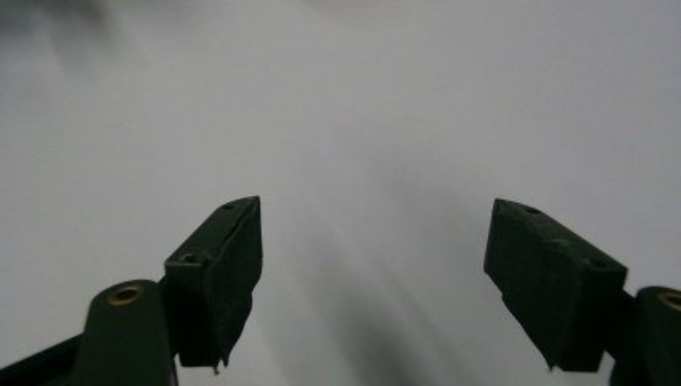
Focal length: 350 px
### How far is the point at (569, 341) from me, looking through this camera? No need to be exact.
Seen from the camera, the point at (569, 341) lies at a depth of 0.07 m.

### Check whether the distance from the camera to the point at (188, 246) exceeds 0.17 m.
no

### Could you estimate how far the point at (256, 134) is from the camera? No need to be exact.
Seen from the camera, the point at (256, 134) lies at a depth of 0.20 m.

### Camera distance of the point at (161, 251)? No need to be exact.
The point at (161, 251) lies at roughly 0.16 m from the camera.

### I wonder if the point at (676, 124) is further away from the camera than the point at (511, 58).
no

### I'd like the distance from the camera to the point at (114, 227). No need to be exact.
The range from the camera to the point at (114, 227) is 0.17 m.

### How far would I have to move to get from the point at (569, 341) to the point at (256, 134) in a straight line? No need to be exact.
The vector from the point at (569, 341) to the point at (256, 134) has a length of 0.17 m.

